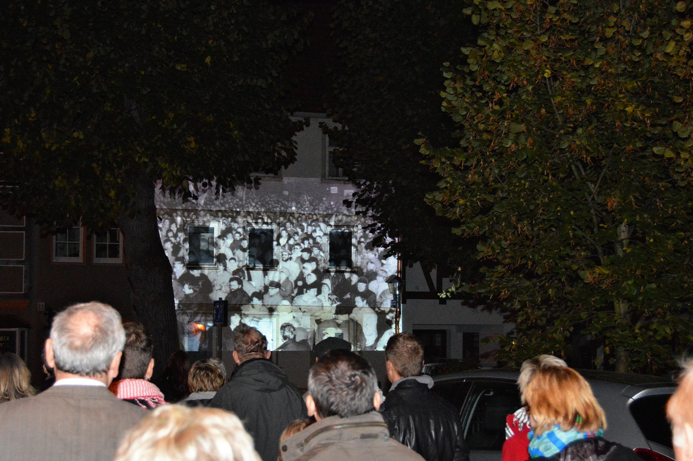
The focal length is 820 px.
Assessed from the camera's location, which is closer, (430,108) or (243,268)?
(430,108)

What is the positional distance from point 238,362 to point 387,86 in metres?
14.0

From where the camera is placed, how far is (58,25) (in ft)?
46.7

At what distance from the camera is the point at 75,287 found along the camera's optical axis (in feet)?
90.2

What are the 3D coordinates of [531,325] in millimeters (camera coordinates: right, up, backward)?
(2249, -1157, -10061)

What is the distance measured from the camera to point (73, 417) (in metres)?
3.00

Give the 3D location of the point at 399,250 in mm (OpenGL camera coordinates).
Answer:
(1389, -526, -21495)

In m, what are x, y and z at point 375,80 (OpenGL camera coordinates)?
(0.67, 3.48, -19.16)

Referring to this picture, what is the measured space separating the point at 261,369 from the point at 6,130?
10496 mm

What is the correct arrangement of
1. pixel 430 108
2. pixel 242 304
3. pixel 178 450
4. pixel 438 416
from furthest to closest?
pixel 242 304
pixel 430 108
pixel 438 416
pixel 178 450

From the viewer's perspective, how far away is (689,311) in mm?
9575

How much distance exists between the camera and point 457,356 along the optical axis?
1160 inches

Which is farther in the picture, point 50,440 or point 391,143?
point 391,143

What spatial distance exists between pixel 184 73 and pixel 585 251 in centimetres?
917

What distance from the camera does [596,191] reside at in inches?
354

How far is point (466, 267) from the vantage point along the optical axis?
731 inches

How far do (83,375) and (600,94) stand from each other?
706cm

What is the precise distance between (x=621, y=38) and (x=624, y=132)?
995mm

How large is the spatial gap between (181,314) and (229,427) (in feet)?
86.1

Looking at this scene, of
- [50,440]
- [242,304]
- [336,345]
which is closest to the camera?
[50,440]

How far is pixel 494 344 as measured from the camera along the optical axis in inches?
1121

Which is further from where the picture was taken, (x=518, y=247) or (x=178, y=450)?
(x=518, y=247)

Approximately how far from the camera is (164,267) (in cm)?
1672
